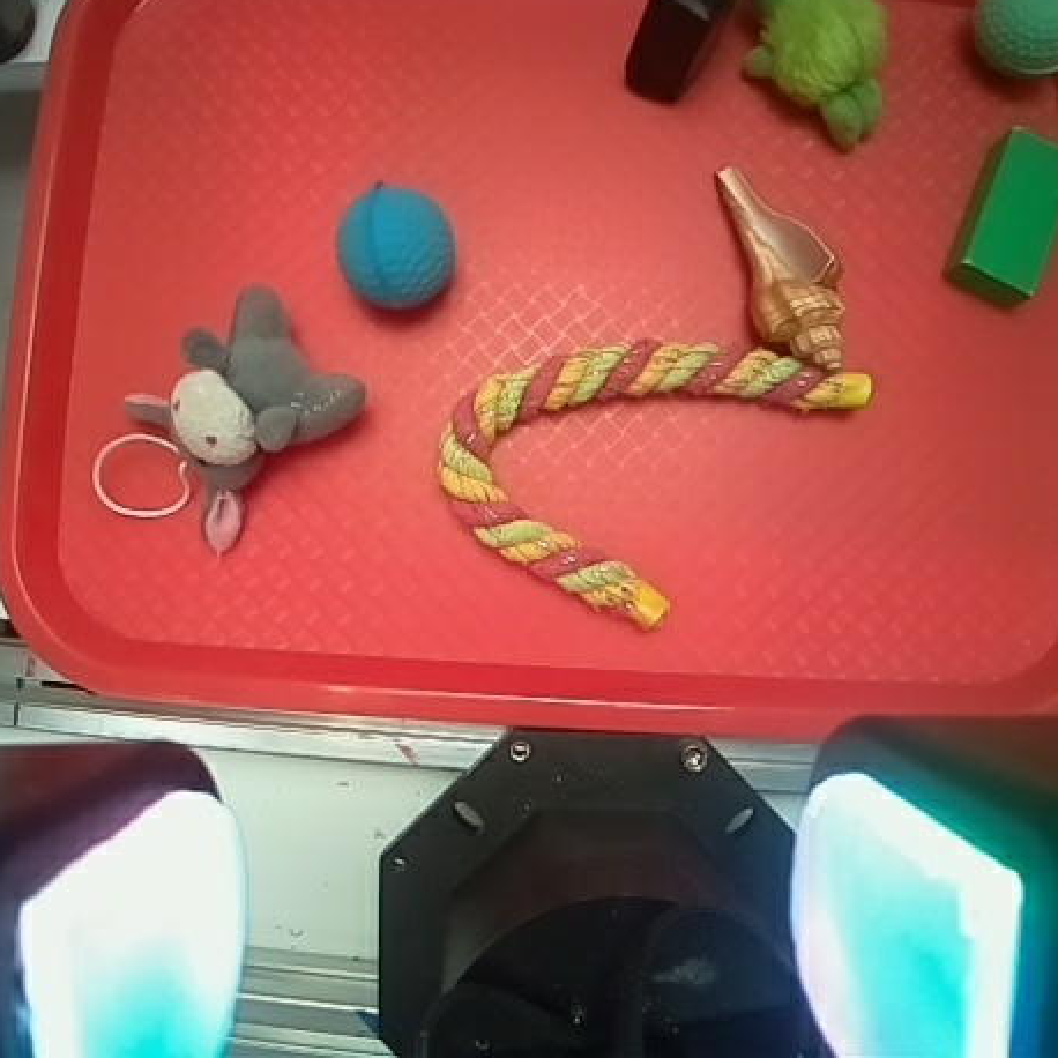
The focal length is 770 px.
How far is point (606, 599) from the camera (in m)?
0.26
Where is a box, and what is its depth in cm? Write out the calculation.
Position in the image: (687, 15)
Edges: (651, 0), (719, 33)
Size in the image = √((719 - 651)² + (33 - 0)²) = 76 px
Actual size ≈ 2.6 cm
Depth = focal length × actual size / size in the image = 770 × 2.6 / 76 = 26.3 cm
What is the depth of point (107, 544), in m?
0.28
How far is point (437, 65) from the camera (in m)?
0.28
